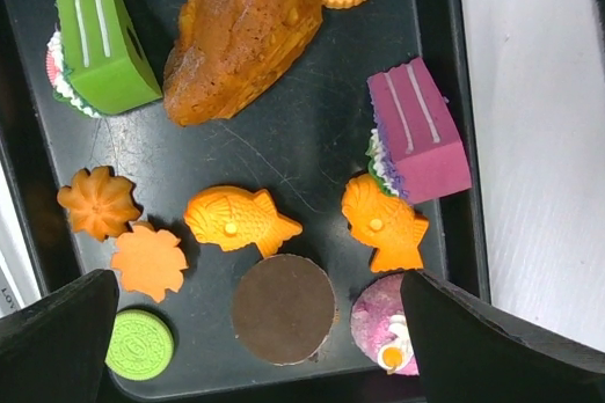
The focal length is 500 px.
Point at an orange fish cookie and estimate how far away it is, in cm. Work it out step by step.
Position in the image: (390, 228)
Opposite edges: (357, 239), (412, 209)
Size in the image = sqrt((412 - 357)^2 + (239 - 209)^2) = 63 px
Physical size: about 3.3 cm
Distance from the camera = focal length * physical size / size in the image = 500 * 3.3 / 63 = 26.2 cm
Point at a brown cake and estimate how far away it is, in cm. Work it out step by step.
Position in the image: (284, 306)
Opposite edges: (259, 357), (308, 260)
Size in the image = sqrt((308 - 259)^2 + (357 - 260)^2) = 109 px
Physical size: about 5.6 cm
Distance from the camera = focal length * physical size / size in the image = 500 * 5.6 / 109 = 25.7 cm
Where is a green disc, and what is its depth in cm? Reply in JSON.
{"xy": [140, 346], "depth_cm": 29.7}
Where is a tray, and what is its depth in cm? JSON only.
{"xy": [288, 149], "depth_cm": 27.6}
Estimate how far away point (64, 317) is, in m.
0.110
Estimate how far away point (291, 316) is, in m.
0.259
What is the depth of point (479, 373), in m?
0.097
